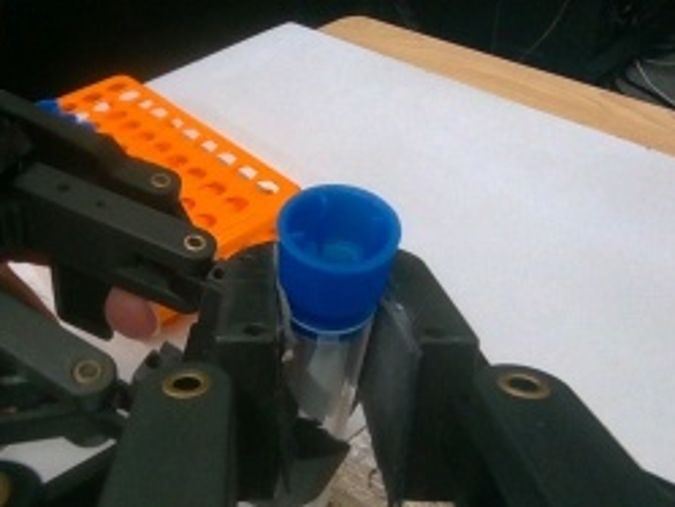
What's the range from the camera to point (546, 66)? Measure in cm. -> 159.7
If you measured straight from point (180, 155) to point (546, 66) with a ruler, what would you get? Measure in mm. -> 1432
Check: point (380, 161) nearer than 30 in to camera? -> Yes
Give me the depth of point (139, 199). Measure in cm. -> 14.6
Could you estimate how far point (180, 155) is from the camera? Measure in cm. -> 38.2
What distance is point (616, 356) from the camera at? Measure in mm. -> 308
